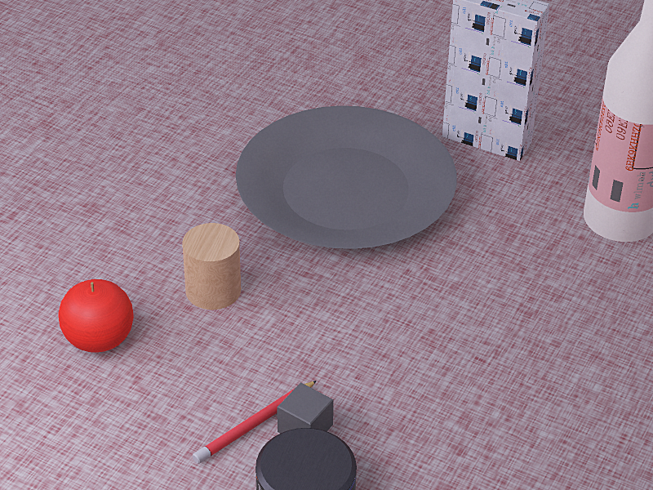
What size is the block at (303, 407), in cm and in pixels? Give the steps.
Physical size ≈ 4.9 cm
Edges: (277, 407), (333, 407)
Size in the image = 333 - 277 = 56 px
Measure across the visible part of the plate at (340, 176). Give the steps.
Physical size ≈ 22.7 cm
Edges: (236, 172), (456, 182)
Size in the image = sqrt((456 - 236)^2 + (182 - 172)^2) = 220 px
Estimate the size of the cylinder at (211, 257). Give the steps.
Physical size ≈ 8.2 cm
Edges: (210, 223), (213, 308)
Size in the image = sqrt((213 - 210)^2 + (308 - 223)^2) = 85 px
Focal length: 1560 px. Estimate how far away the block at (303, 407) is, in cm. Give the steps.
Depth = focal length * physical size / size in the image = 1560 * 4.9 / 56 = 136.5 cm
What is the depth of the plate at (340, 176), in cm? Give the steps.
Depth = focal length * physical size / size in the image = 1560 * 22.7 / 220 = 161.0 cm
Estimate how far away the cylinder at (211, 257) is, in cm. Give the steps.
Depth = focal length * physical size / size in the image = 1560 * 8.2 / 85 = 150.5 cm
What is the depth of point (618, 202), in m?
1.541
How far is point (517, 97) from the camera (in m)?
1.612
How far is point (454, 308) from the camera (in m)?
1.501
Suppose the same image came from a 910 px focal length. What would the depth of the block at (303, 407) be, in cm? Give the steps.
Depth = focal length * physical size / size in the image = 910 * 4.9 / 56 = 79.6 cm
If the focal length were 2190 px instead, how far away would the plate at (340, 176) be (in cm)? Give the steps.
Depth = focal length * physical size / size in the image = 2190 * 22.7 / 220 = 226.0 cm
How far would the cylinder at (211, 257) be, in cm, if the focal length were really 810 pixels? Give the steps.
Depth = focal length * physical size / size in the image = 810 * 8.2 / 85 = 78.1 cm
